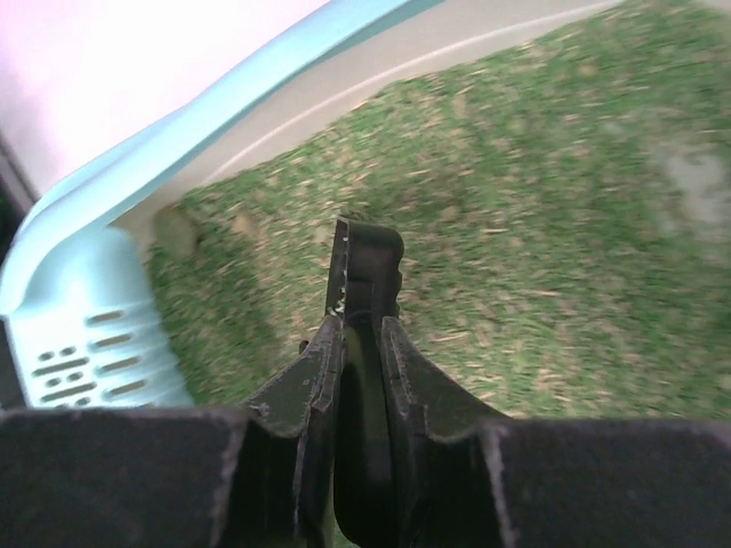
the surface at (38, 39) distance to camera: 13.4 in
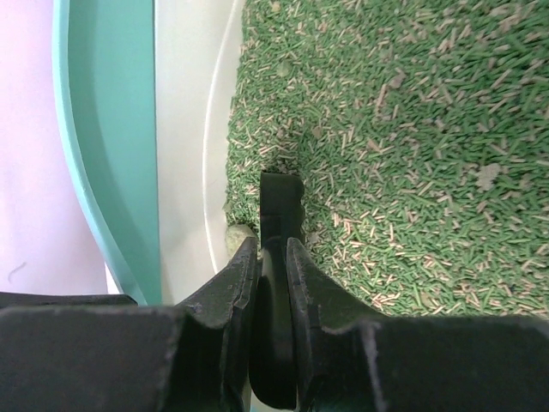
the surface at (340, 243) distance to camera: 9.2 in
